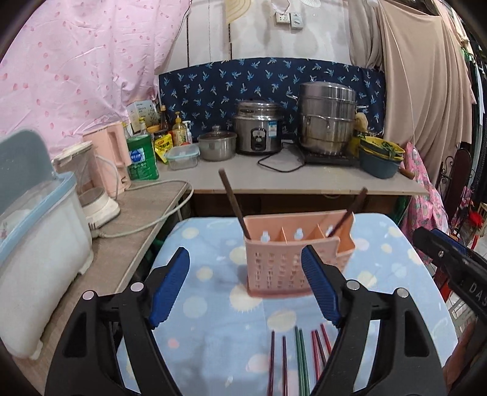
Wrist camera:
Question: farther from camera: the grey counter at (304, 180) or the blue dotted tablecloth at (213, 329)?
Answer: the grey counter

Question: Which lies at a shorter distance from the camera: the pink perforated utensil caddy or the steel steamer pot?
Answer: the pink perforated utensil caddy

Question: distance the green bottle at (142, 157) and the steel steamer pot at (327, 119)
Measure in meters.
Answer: 0.747m

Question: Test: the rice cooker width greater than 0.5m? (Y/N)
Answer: N

